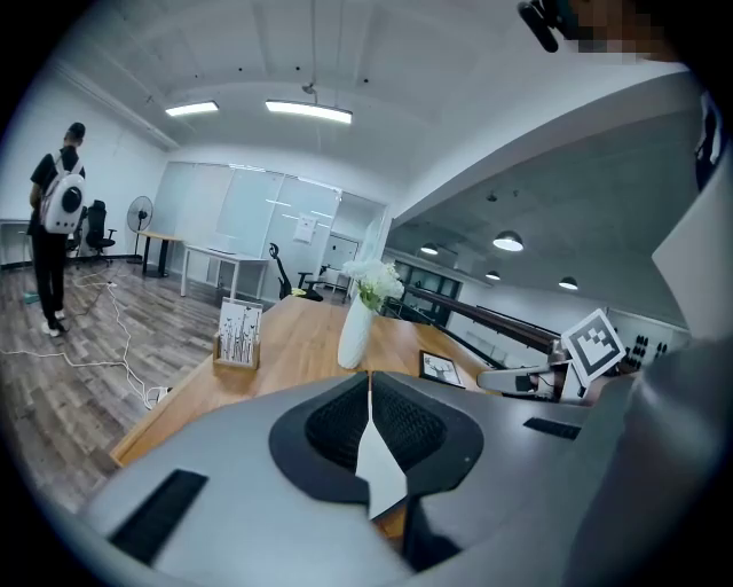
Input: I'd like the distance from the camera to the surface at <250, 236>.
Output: 2.92 m.
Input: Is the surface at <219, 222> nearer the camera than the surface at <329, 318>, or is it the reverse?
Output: The surface at <329, 318>.
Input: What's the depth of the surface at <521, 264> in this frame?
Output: 3.64 m.
